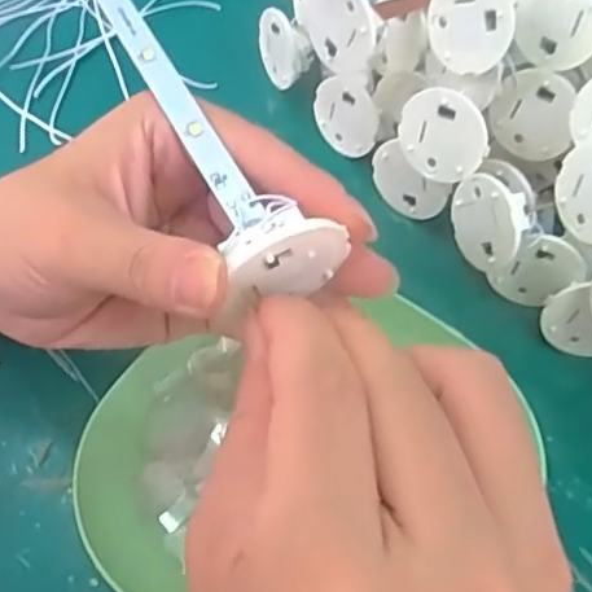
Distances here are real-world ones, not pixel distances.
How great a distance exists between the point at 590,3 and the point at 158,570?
0.846 ft

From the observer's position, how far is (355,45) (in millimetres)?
297

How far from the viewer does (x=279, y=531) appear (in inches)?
5.09

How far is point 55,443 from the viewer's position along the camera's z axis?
27.6cm

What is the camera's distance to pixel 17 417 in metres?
0.281

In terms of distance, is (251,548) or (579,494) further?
(579,494)

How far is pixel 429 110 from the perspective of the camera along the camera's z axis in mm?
292

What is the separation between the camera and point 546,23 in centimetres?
28.8

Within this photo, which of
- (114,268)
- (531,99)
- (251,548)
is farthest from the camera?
(531,99)

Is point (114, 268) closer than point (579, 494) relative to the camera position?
Yes

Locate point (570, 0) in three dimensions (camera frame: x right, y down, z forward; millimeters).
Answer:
(106, -114, 277)

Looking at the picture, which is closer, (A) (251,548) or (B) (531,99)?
(A) (251,548)

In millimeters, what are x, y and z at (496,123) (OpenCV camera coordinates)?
(88, -76, 317)

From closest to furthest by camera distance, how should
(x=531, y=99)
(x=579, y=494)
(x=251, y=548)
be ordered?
(x=251, y=548) < (x=579, y=494) < (x=531, y=99)

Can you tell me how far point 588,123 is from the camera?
281mm

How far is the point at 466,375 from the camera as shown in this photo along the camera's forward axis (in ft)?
0.533

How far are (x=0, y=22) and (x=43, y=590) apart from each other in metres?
0.300

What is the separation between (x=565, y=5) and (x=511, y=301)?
121 mm

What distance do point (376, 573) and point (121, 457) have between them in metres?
0.165

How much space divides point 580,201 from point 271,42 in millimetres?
175

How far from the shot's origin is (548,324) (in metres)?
0.297

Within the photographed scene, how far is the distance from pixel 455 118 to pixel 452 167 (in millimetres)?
21

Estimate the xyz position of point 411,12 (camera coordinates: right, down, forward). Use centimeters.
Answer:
(5.2, -12.8, 32.2)
